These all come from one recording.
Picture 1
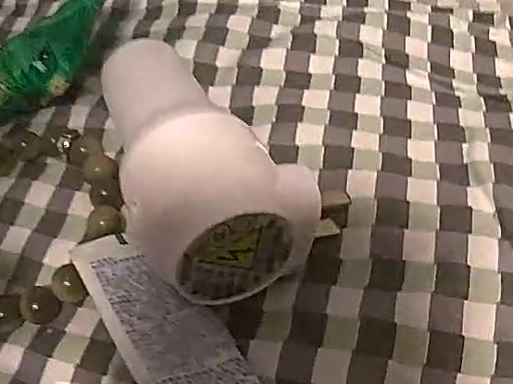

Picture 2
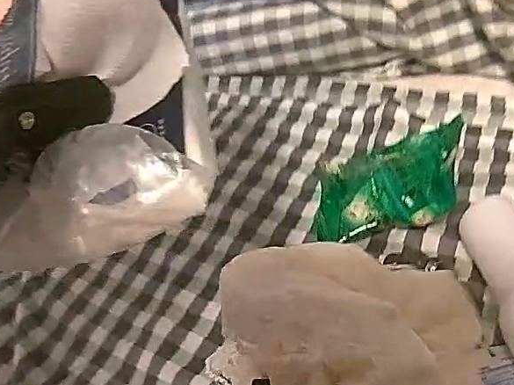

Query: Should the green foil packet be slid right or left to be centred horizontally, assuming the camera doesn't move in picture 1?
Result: right
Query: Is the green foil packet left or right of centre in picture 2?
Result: right
